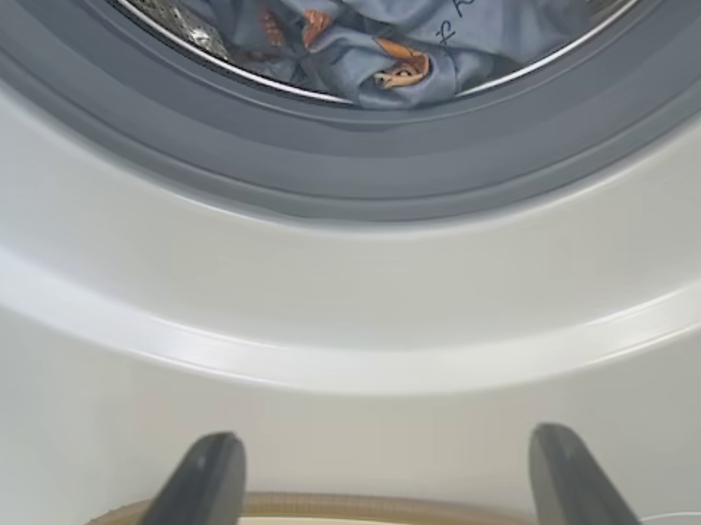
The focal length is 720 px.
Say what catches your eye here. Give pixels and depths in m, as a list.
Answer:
- gasket [348,177]: 0.278 m

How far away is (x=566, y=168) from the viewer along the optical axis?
0.874 ft

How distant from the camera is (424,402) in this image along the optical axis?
32.7 cm

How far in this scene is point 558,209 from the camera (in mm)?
275

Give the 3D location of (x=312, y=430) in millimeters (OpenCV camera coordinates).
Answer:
(-18, 81, 345)

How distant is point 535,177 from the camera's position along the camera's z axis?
270 mm

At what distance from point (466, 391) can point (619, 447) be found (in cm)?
8.2

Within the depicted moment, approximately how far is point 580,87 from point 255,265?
0.145 meters

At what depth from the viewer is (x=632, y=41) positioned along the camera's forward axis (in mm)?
241

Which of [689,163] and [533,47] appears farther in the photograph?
[533,47]

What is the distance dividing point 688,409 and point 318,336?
0.170 metres

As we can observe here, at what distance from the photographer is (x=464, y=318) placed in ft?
1.009

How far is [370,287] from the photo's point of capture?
30.6 centimetres

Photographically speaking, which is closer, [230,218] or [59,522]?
[230,218]

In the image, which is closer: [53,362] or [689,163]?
[689,163]

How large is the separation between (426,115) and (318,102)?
0.047 meters

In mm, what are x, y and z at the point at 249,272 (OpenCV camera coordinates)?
(-41, 5, 307)

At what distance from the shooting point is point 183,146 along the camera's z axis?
277 millimetres
